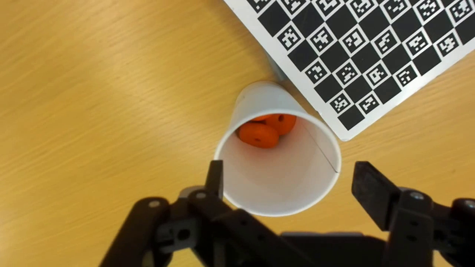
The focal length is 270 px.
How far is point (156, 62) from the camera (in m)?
0.26
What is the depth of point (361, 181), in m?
0.15
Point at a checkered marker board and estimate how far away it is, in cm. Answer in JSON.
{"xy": [358, 50], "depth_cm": 23.8}
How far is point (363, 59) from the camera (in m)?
0.24
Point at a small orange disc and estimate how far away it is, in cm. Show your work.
Pixel: (258, 134)
Edge pixels: (255, 146), (262, 123)
Apparent size = √((262 - 255)² + (146 - 123)²) = 24 px
Real size ≈ 2.5 cm
Distance from the camera = focal length × real size / apparent size = 270 × 2.5 / 24 = 28.1 cm
